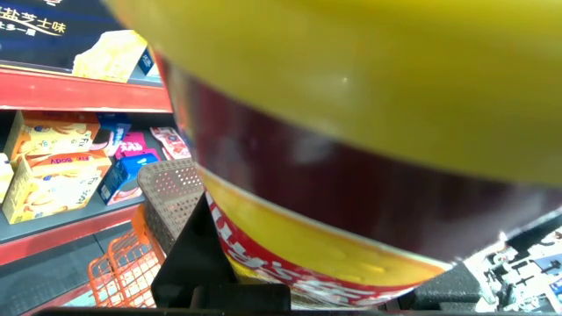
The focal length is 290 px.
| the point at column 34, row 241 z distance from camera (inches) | 22 |
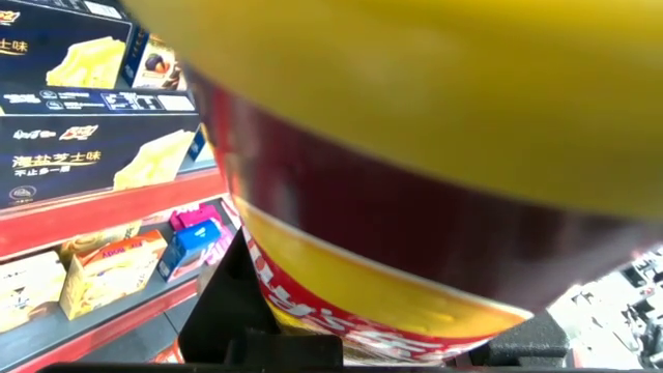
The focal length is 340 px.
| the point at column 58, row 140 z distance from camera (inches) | 10 |
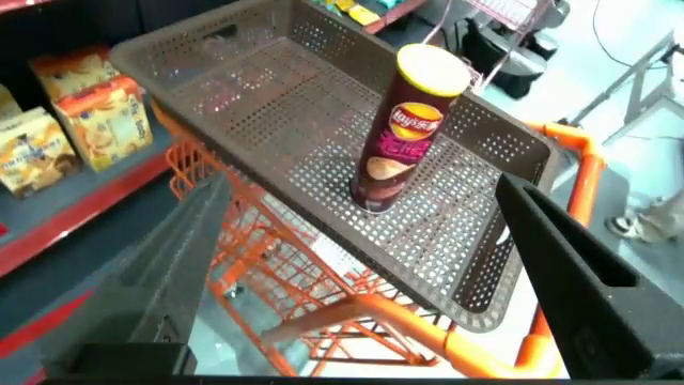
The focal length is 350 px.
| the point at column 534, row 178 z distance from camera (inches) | 19 |
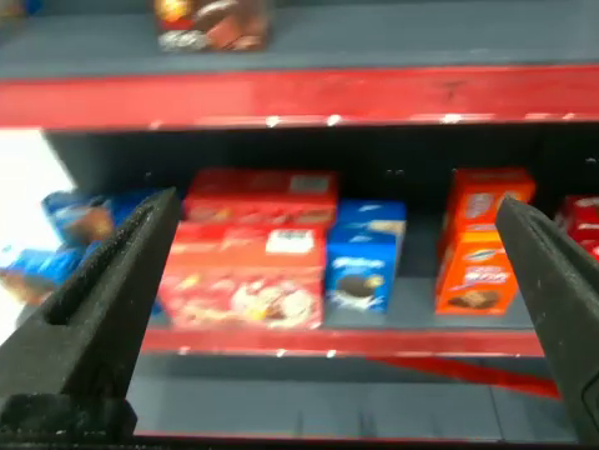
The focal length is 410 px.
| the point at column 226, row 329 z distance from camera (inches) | 25 |
